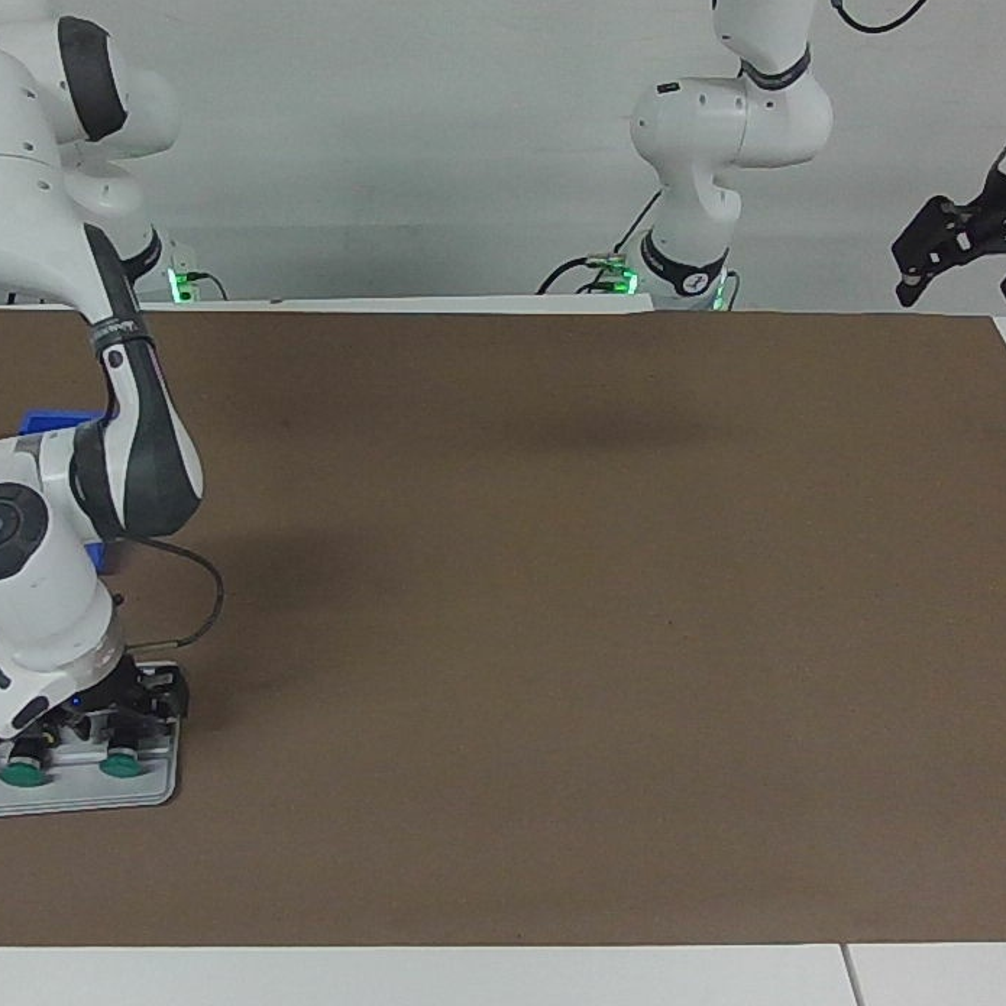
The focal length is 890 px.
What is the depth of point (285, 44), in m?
1.560
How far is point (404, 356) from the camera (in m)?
1.199
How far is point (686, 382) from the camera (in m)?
1.169
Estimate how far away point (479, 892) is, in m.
0.808
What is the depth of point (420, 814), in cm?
84.9
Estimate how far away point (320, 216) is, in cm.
186.5
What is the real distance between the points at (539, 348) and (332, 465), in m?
0.340
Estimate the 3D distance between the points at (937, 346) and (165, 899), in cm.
118.3
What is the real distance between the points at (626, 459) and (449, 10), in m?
0.916
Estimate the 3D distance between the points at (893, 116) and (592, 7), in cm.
66.7
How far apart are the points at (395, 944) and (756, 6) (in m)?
1.058
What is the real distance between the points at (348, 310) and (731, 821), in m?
0.793
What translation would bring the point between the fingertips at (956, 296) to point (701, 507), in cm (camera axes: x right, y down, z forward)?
-11.6, 18.8, 29.8
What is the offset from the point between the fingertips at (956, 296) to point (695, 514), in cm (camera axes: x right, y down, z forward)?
-12.5, 19.6, 29.2
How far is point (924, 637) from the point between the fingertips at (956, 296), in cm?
39.7
